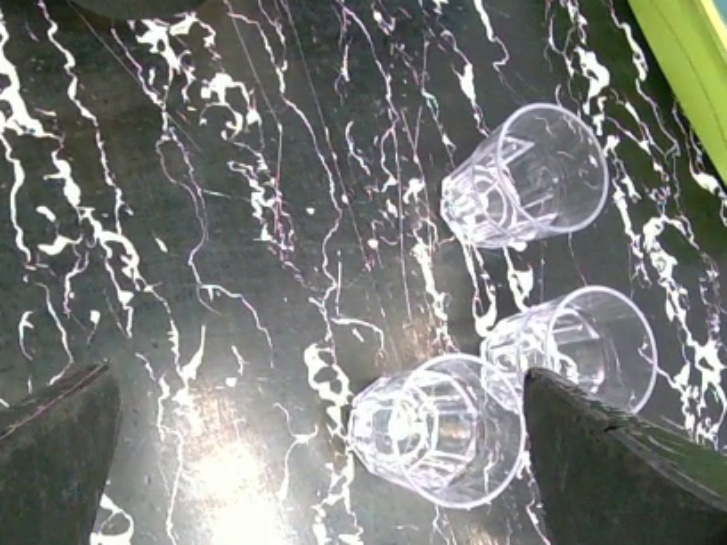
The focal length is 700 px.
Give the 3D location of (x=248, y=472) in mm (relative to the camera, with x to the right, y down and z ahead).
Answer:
(-71, 123, 421)

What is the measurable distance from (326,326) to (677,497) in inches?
14.89

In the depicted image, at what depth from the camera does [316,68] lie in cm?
49.1

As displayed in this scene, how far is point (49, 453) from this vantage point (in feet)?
0.35

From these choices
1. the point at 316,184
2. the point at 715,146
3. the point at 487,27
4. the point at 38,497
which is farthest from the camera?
the point at 715,146

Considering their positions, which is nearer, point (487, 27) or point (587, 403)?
point (587, 403)

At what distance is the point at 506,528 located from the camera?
48.1cm

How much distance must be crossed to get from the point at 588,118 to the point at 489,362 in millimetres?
232

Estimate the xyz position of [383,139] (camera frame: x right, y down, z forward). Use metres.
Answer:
(0.014, -0.095, 0.501)

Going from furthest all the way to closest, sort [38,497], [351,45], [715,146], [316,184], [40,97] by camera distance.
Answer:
[715,146], [351,45], [316,184], [40,97], [38,497]

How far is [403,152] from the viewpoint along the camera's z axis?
50.6 centimetres

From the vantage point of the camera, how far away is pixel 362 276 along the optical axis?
0.47 metres

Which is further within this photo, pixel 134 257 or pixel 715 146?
pixel 715 146

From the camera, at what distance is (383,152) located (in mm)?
499

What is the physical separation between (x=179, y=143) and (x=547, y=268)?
28.6 cm

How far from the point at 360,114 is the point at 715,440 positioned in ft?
1.26

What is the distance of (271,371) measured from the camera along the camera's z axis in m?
0.44

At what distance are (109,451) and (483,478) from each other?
36.8cm

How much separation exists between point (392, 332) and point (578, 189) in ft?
0.51

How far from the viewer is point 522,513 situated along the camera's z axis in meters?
0.49

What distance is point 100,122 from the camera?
426mm

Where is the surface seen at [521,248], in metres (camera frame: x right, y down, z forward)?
(0.118, -0.018, 0.529)

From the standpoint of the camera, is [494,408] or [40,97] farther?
[494,408]
